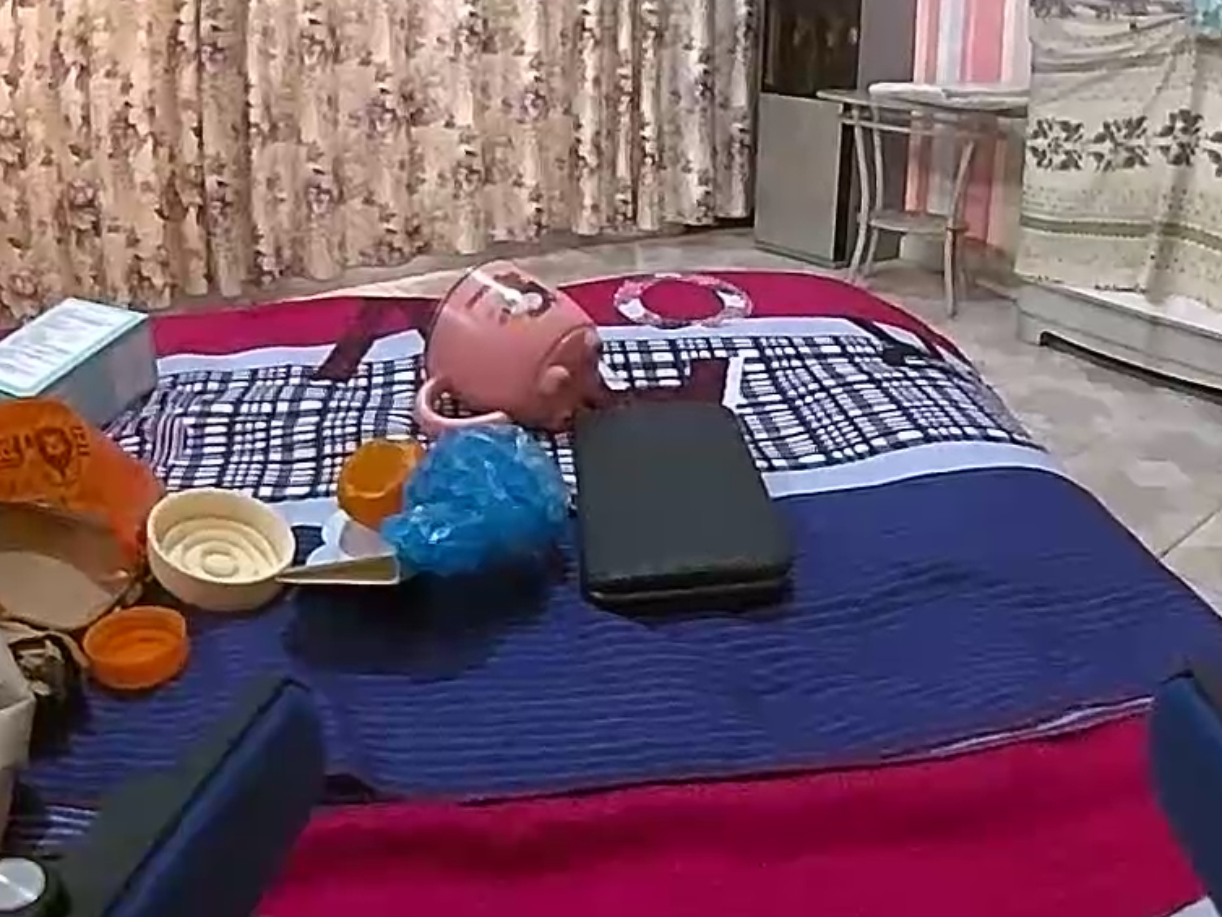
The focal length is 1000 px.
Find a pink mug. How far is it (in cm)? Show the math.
Pixel: (515, 353)
Opposite edges: (425, 352), (597, 343)
Apparent size = sqrt((597 - 425)^2 + (352 - 343)^2) = 172 px
Real size: about 8.7 cm
Distance from the camera = focal length * real size / apparent size = 1000 * 8.7 / 172 = 50.6 cm
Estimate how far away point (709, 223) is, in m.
3.255
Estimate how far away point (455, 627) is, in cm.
34.2
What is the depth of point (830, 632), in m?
0.353
